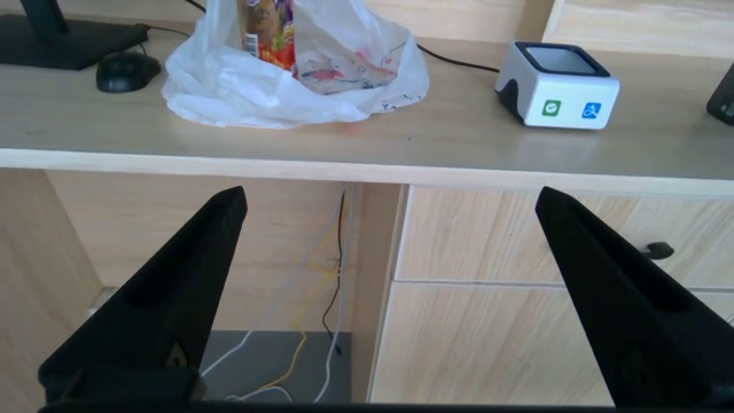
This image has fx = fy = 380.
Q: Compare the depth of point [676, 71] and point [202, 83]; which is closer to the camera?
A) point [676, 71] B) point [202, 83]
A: B)
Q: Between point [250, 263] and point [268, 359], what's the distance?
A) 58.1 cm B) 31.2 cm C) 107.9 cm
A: B)
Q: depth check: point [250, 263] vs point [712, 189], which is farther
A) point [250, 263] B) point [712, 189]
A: A)
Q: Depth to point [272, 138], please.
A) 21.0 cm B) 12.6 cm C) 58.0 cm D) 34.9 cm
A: D)
